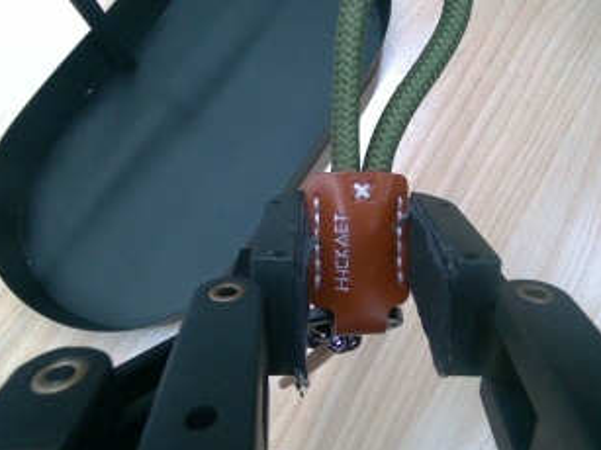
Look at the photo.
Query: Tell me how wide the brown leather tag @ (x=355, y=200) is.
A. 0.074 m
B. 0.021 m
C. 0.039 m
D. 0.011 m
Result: B
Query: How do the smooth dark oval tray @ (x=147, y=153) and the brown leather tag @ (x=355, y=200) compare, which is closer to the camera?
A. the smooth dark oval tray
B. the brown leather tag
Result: B
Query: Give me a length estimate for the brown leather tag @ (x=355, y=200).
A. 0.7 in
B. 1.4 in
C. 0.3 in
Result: B
